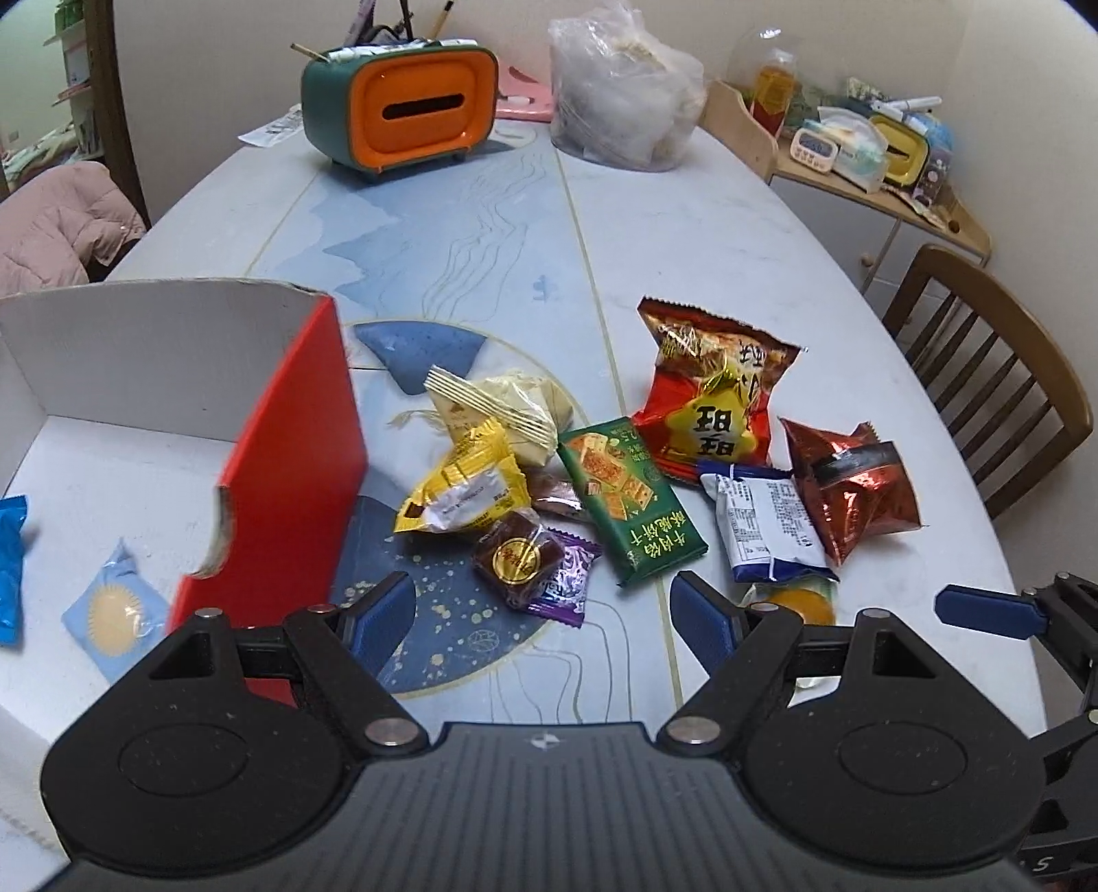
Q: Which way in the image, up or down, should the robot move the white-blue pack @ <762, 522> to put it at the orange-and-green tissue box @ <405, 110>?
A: Up
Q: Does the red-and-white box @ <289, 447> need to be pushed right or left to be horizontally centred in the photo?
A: Right
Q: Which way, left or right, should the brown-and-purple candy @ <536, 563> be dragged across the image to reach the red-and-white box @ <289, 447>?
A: Left
